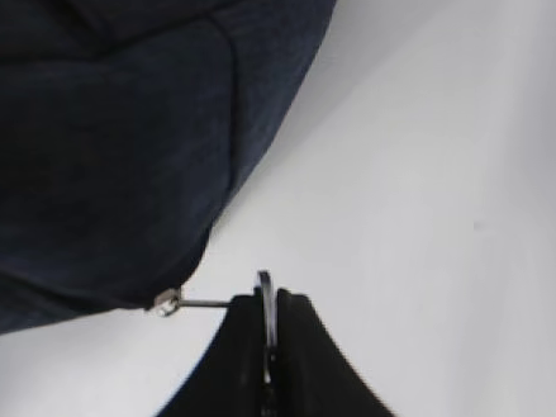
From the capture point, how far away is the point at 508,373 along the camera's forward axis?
246mm

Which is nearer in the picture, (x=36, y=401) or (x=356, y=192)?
(x=356, y=192)

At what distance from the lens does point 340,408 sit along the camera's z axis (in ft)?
0.26

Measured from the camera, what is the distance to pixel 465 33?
0.717 feet

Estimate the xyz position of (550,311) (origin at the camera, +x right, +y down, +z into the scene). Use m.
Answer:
(0.102, 0.038, 0.236)

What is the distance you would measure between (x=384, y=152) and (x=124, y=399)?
0.565 ft

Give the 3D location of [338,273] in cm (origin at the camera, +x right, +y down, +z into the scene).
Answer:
(2.5, 2.6, 25.4)

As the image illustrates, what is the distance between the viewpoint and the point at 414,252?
0.799 feet

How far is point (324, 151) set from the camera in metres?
0.24

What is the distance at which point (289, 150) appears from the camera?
0.25m

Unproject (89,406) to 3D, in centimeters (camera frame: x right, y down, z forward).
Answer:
(-9.2, 9.7, 30.6)

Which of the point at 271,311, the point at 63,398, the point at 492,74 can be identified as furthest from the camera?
the point at 63,398

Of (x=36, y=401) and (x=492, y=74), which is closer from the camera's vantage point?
(x=492, y=74)

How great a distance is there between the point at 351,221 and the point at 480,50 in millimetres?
79

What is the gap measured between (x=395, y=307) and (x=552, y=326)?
58mm

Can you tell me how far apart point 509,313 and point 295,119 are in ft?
0.36

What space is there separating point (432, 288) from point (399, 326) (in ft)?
0.07

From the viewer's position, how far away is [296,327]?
0.10m

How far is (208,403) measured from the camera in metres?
0.08

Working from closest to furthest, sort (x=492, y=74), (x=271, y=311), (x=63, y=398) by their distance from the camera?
(x=271, y=311)
(x=492, y=74)
(x=63, y=398)

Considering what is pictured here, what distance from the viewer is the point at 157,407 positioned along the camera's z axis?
29.6 centimetres

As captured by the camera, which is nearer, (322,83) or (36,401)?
(322,83)

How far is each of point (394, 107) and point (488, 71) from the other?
0.112 feet
